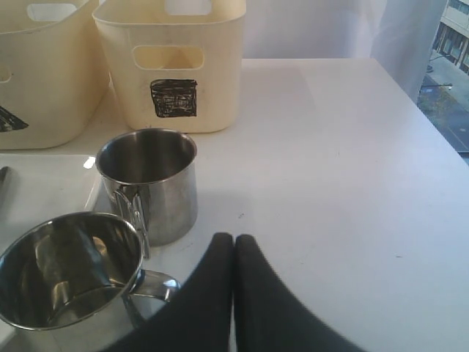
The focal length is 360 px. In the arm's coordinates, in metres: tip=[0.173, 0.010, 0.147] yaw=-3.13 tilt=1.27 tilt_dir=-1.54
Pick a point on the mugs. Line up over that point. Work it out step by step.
Mugs: at (65, 270)
Spot straight below the gripper: below the picture
Offset right in the picture ≈ -0.139 m
Offset up in the picture ≈ 0.102 m
Picture right, in the arm's axes = (cos(yaw), sin(yaw)) = (cos(-3.13), sin(-3.13)) = (-1.000, -0.012)
Picture up, in the arm's axes = (-sin(yaw), cos(yaw)) = (0.012, -1.000)
Move = offset right × picture right + offset up × picture up = -0.139 × (-1.000, -0.012) + 0.102 × (0.012, -1.000) = (0.140, -0.100) m
Target = tip + move = (0.173, 0.010) + (0.140, -0.100) = (0.313, -0.090) m
Length of the move = √(0.140² + (-0.100)²) = 0.172 m
Lined up before moving (within 0.02 m)? 0.172 ≥ 0.02, so no
